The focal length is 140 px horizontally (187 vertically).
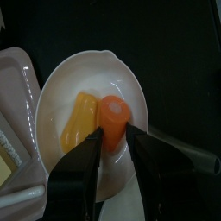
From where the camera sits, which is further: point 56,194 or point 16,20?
point 16,20

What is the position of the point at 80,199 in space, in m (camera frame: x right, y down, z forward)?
(-0.016, 0.034, 0.069)

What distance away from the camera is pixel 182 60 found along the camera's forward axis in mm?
184

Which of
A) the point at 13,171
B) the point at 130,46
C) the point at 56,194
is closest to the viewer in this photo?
the point at 56,194

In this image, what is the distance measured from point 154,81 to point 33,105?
0.503 ft

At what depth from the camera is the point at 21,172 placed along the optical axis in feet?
0.496

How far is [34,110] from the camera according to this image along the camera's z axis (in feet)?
0.530

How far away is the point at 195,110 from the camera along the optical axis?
18.4cm

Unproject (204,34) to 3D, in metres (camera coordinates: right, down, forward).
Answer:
(0.132, -0.081, 0.188)

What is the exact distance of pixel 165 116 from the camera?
18.0 cm

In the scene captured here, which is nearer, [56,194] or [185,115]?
[56,194]

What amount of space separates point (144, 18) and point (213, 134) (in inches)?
6.01

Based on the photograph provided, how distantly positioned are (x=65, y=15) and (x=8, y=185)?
0.165 m

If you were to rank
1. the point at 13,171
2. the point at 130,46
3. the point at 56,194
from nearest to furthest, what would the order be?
the point at 56,194, the point at 13,171, the point at 130,46

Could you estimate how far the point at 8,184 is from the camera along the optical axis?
14.7cm

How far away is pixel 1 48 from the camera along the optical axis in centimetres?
16.0

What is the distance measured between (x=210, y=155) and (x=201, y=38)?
0.404ft

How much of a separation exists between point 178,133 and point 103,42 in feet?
0.443

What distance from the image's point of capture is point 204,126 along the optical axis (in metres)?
0.185

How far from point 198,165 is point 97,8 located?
0.207 meters

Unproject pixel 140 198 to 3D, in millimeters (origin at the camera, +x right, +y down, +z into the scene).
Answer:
(38, 84, 173)

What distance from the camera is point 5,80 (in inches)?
6.26
